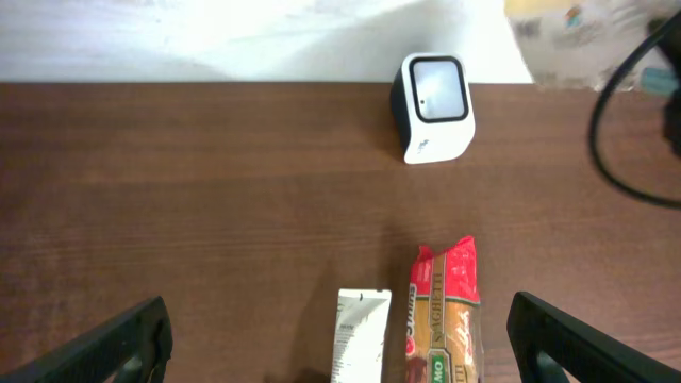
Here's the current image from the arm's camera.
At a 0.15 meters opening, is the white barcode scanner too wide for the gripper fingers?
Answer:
Nope
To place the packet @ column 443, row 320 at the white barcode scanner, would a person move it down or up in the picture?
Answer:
Up
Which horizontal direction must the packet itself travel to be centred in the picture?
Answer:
Left
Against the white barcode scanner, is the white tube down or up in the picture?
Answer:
Down
